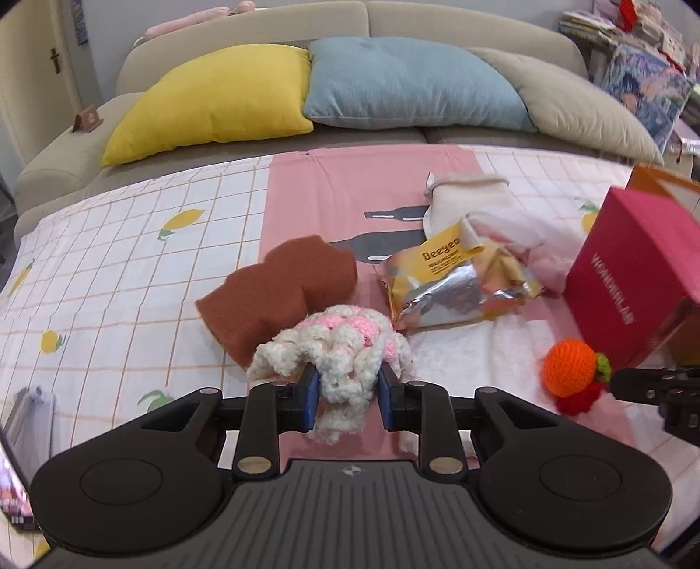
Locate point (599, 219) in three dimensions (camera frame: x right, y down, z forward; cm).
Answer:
(19.8, -5.8, 20.1)

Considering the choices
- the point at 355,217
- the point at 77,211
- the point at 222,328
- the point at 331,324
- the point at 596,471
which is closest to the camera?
the point at 596,471

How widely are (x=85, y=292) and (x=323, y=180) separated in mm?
326

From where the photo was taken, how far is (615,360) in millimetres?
187

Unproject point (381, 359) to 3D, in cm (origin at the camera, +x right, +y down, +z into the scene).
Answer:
(1.3, 2.9, 14.0)

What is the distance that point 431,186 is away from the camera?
1.112 feet

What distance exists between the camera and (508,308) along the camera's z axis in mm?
223

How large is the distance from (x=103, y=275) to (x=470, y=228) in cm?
38.7

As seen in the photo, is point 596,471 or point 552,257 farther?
point 552,257

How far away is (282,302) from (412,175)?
0.888 ft

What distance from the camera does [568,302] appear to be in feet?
0.836

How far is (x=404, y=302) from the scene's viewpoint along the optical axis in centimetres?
21.3

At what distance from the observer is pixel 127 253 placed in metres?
0.325

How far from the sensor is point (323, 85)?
0.461 m

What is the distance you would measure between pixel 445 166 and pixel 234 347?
0.358m

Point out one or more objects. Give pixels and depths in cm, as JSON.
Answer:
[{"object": "pink tablecloth", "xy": [332, 197], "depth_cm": 36.9}, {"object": "crumpled snack bag", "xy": [450, 285], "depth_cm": 21.0}, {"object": "brown felt cloth", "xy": [280, 293], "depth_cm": 21.1}]

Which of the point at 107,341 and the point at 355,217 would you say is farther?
the point at 355,217

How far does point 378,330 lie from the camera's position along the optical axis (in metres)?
0.158
